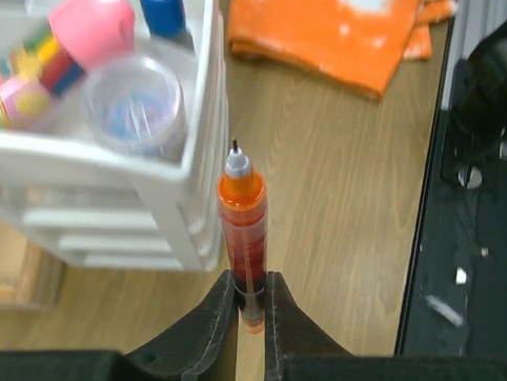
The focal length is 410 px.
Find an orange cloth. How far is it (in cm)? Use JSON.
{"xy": [342, 23], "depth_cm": 56.8}
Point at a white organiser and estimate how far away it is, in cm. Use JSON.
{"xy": [101, 207], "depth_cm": 33.1}
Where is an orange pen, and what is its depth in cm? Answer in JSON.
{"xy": [241, 186], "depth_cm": 8.1}
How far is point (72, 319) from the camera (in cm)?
44.3
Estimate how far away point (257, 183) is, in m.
0.08
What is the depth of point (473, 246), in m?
0.49
